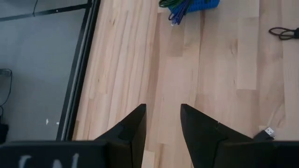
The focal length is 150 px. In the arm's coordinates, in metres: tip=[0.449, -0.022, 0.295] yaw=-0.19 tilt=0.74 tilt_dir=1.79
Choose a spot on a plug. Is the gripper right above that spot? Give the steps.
Plug: at (266, 133)
Going straight down, the gripper lands at: (196, 127)
Gap right in the picture ≈ 0.145 m
Gap up in the picture ≈ -0.015 m
Picture right, in the arm's axes = (cos(yaw), sin(yaw)) = (cos(-0.19), sin(-0.19)) = (0.982, -0.189)
Picture up, in the arm's axes = (-sin(yaw), cos(yaw)) = (0.189, 0.982)
Move = gap right × picture right + gap up × picture up = 0.145 × (0.982, -0.189) + (-0.015) × (0.189, 0.982) = (0.140, -0.042) m
Goal = tip + move = (0.449, -0.022) + (0.140, -0.042) = (0.589, -0.064) m
Distance to move = √(0.140² + (-0.042)²) = 0.146 m
Lined up (within 0.02 m)? 0.146 ≥ 0.02, so no
